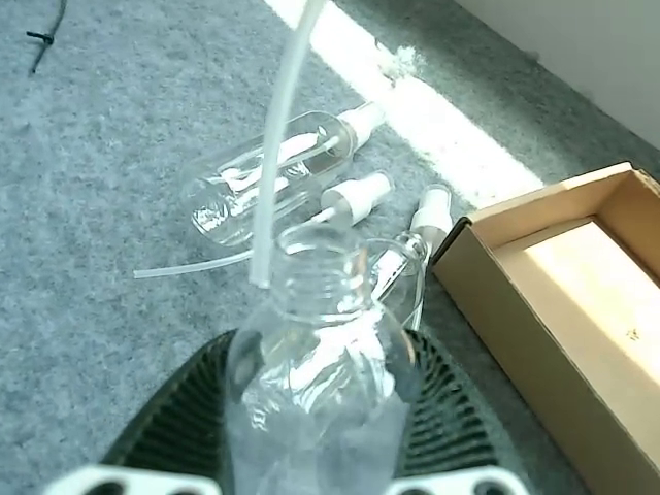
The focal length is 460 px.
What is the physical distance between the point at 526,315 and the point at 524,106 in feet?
0.810

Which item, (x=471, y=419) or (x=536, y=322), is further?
(x=536, y=322)

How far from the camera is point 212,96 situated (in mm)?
289

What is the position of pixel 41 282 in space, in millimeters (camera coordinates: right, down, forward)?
(-123, 14, 191)

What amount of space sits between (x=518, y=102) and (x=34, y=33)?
34.9cm

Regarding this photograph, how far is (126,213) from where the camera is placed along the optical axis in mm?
221

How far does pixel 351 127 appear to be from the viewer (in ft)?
0.871

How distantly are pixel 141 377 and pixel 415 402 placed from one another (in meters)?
0.123

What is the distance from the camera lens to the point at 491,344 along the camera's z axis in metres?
0.223

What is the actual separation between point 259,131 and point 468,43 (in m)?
0.251

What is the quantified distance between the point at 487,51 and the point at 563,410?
34.5 cm

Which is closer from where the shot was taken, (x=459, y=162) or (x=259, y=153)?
(x=259, y=153)

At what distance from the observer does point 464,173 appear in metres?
0.310

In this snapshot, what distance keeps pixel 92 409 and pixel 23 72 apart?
20.0 cm

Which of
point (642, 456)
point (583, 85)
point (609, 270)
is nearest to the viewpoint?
point (642, 456)

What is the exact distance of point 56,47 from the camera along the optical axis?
10.90 inches

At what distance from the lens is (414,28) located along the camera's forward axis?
417 mm

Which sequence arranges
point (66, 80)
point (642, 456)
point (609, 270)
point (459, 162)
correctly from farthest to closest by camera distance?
point (459, 162) → point (609, 270) → point (66, 80) → point (642, 456)

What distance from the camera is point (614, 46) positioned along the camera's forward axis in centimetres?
39.6

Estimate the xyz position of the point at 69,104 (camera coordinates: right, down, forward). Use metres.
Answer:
(-0.147, -0.078, 0.253)

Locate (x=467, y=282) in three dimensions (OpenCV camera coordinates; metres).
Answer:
(0.061, 0.016, 0.224)

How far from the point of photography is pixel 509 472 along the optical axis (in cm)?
7.5

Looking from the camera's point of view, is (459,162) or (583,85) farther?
(583,85)
